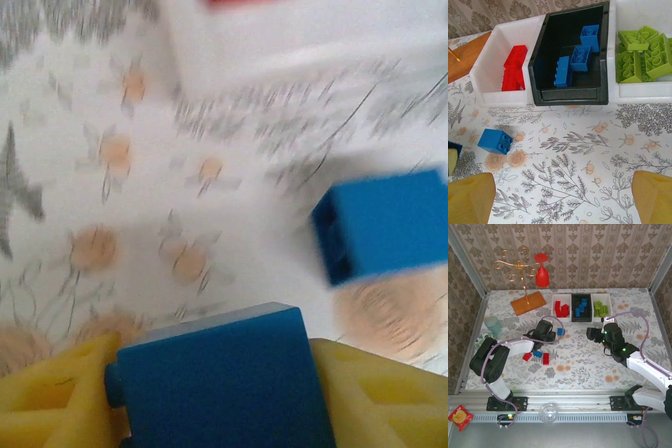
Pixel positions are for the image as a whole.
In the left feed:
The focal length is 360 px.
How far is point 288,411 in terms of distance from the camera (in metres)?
0.07

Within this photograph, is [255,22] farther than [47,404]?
Yes

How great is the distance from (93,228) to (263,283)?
0.236ft

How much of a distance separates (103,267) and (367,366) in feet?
0.34

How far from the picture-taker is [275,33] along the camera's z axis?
128mm

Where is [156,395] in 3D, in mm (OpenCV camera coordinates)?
(-13, 34, 71)

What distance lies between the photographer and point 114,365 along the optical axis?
0.246 ft

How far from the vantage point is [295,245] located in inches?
5.74

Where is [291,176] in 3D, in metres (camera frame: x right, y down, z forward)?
(0.028, -0.020, 0.154)

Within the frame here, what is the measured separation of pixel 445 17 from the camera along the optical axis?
0.14 meters

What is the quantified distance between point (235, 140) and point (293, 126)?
0.03 metres

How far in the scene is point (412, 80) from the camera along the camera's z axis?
0.17 meters

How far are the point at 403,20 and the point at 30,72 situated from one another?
161 mm

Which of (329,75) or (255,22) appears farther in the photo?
(329,75)

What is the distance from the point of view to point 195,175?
0.505ft

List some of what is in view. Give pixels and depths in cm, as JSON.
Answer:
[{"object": "blue lego", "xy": [221, 382], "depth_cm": 7.1}]

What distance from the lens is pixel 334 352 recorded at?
80 mm
